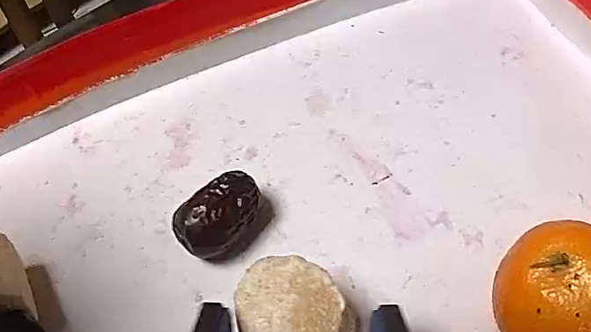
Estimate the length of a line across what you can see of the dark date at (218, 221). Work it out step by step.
True size: about 2.7 cm
Opposite edges: (185, 249), (259, 188)
Size in the image = sqrt((259 - 185)^2 + (249 - 188)^2) = 96 px
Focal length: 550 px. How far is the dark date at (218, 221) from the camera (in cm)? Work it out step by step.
Depth = focal length * true size / size in the image = 550 * 2.7 / 96 = 15.5 cm
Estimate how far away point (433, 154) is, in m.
0.170
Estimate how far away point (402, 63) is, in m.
0.195
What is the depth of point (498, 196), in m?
0.159
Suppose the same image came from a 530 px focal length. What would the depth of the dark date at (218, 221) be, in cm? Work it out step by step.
Depth = focal length * true size / size in the image = 530 * 2.7 / 96 = 14.9 cm
